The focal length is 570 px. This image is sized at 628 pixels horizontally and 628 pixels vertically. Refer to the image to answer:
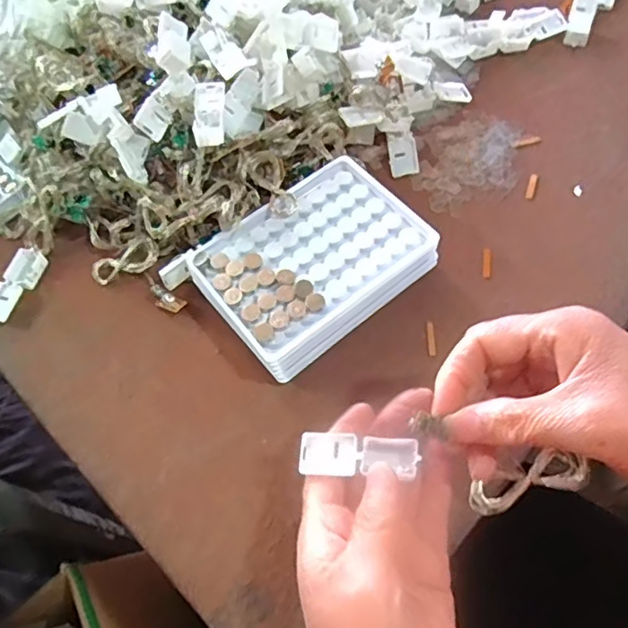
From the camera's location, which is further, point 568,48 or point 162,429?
point 568,48

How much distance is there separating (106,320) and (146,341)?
0.036 metres

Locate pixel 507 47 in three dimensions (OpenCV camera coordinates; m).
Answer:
(0.157, -0.216, 0.463)

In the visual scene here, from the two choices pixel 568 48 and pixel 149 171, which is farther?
pixel 568 48

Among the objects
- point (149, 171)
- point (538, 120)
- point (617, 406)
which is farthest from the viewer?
point (538, 120)

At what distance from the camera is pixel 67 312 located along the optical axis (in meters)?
0.393

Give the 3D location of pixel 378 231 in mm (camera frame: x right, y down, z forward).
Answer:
(40, -51, 358)

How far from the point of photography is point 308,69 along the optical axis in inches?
15.79

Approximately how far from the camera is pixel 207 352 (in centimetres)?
36.2

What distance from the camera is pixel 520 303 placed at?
0.359m

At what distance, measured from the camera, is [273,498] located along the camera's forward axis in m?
0.313

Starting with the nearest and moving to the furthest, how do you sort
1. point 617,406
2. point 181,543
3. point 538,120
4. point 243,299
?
point 617,406
point 181,543
point 243,299
point 538,120

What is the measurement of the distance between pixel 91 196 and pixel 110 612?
1.207ft

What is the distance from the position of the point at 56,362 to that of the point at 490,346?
0.274 metres

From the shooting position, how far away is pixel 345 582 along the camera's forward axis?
22.6 cm

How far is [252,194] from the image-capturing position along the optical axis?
0.398 metres

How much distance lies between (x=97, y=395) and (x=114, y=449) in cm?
3.8

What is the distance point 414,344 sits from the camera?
35.0cm

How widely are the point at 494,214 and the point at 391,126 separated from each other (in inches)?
3.93

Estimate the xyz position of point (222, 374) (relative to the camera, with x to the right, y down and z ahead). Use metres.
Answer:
(-0.056, 0.037, 0.353)

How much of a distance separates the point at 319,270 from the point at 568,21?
31.4 cm

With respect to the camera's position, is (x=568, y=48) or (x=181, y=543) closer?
(x=181, y=543)

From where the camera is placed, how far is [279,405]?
0.339m
